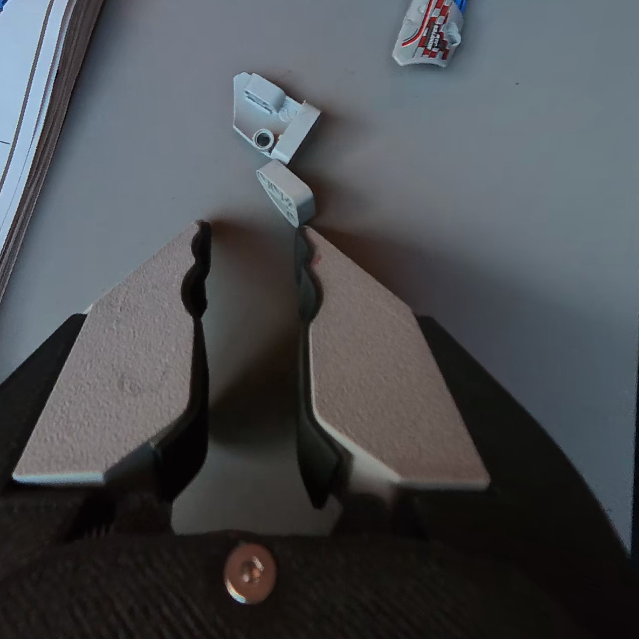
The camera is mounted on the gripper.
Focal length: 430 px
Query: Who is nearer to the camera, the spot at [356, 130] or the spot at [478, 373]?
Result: The spot at [478, 373]
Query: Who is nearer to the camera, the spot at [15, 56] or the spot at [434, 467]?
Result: The spot at [434, 467]
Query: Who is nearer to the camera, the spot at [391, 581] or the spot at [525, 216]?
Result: The spot at [391, 581]
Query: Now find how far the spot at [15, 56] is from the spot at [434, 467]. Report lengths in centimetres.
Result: Roughly 17.2 centimeters
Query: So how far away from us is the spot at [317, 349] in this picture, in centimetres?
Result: Roughly 8.8 centimeters
